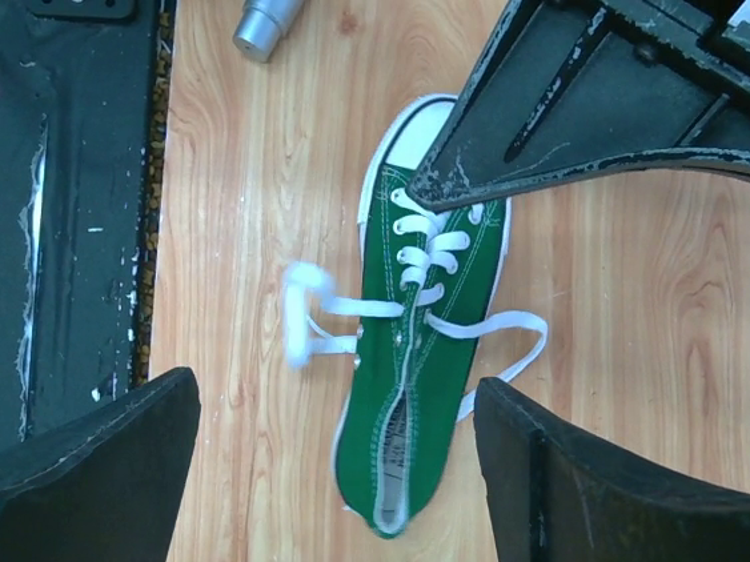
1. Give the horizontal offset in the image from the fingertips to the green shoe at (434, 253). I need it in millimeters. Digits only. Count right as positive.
49
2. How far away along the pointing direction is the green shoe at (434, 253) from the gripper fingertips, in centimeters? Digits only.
15.1
